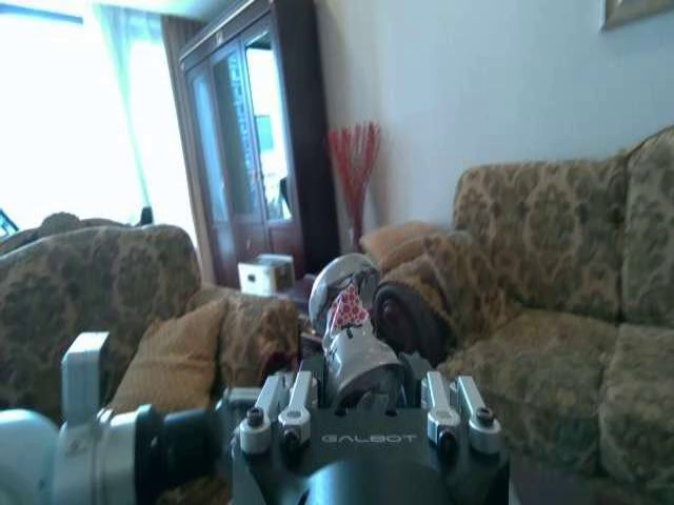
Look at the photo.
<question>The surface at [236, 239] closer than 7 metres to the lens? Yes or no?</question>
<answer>yes</answer>
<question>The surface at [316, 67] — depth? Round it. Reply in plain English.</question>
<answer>Its depth is about 2.7 metres.</answer>
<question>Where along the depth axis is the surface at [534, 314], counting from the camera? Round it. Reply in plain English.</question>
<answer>Maybe 1.5 metres.</answer>
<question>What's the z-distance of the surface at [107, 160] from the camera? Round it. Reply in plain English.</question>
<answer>It's 3.3 metres away.</answer>
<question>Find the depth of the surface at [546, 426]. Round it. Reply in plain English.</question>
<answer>Somewhere near 1.1 metres.</answer>
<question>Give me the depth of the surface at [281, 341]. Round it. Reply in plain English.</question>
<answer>Roughly 1.4 metres.</answer>
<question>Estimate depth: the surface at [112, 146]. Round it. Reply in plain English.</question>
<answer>It's roughly 3.3 metres from the lens.</answer>
